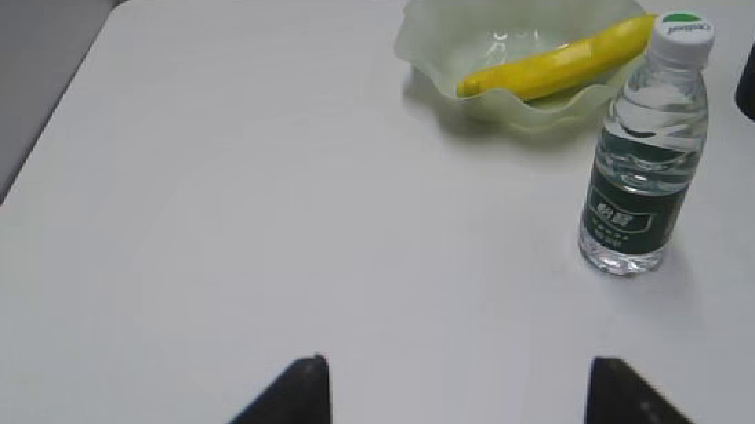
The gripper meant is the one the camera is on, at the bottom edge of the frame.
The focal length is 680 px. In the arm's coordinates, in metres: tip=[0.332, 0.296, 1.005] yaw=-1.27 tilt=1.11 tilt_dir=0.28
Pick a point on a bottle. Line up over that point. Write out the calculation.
Bottle: pixel (652, 138)
Spot straight below the gripper: below the image
Error right in the image ≈ 0.114 m
Error up in the image ≈ 0.222 m
Image right, in the arm's axes = (cos(yaw), sin(yaw)) = (cos(-1.27), sin(-1.27)) = (0.296, -0.955)
Image up, in the arm's axes = (-sin(yaw), cos(yaw)) = (0.955, 0.296)
Move = error right × image right + error up × image up = 0.114 × (0.296, -0.955) + 0.222 × (0.955, 0.296) = (0.246, -0.043) m
New position = tip + move = (0.332, 0.296) + (0.246, -0.043) = (0.578, 0.253) m
Distance to move = √(0.246² + (-0.043)²) = 0.250 m
Lined up to begin with (within 0.02 m)? 0.250 ≥ 0.02, so no
